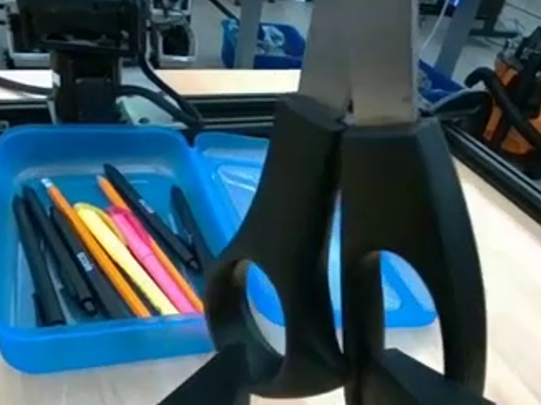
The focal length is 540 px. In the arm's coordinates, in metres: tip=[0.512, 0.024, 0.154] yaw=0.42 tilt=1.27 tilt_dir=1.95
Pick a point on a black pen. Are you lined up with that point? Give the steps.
Black pen: at (176, 244)
Going straight down, the gripper lands at: (299, 380)
Gap right in the image ~ -0.046 m
Gap up in the image ~ 0.225 m
Image right, in the arm's axes = (cos(yaw), sin(yaw)) = (cos(0.42), sin(0.42)) = (0.913, 0.408)
Image up, in the arm's axes = (-sin(yaw), cos(yaw)) = (-0.408, 0.913)
Move = gap right * image right + gap up * image up = -0.046 * (0.913, 0.408) + 0.225 * (-0.408, 0.913) = (-0.134, 0.187) m
Goal = tip + move = (0.512, 0.024) + (-0.134, 0.187) = (0.378, 0.211) m
Distance to move = sqrt((-0.134)**2 + 0.187**2) = 0.230 m
Lined up (within 0.02 m)? 0.230 >= 0.02, so no
